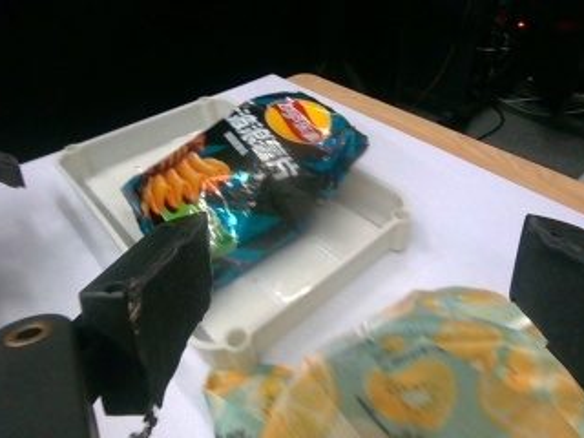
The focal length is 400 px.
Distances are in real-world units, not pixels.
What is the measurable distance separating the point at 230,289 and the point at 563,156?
1.639m

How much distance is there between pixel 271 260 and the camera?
34.3 cm

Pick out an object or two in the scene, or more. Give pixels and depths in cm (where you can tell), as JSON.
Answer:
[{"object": "white tray", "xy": [338, 247]}, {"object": "yellow-and-teal patterned cloth", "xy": [429, 384], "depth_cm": 17.8}, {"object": "blue chip bag", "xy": [247, 172], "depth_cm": 30.9}]

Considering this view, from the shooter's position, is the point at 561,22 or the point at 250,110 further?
the point at 561,22

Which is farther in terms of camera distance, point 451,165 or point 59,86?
point 59,86

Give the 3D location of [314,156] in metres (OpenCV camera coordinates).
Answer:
(0.019, -0.051, 0.323)

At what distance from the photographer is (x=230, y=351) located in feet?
0.795

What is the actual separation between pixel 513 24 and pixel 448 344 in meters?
1.994

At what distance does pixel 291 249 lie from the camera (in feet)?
1.152

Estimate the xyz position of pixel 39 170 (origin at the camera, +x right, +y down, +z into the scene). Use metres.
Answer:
(-0.291, -0.056, 0.479)

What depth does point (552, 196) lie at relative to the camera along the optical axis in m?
0.406

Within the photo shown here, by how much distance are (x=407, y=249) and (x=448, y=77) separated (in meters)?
1.382

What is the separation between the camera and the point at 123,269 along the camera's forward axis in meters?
0.073

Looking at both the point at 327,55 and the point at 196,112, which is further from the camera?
the point at 327,55

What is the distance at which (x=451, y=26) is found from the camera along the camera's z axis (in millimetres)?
1341

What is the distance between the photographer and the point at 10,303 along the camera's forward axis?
33.4 cm

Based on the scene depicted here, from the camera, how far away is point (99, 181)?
451 mm

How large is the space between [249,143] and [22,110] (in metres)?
1.060
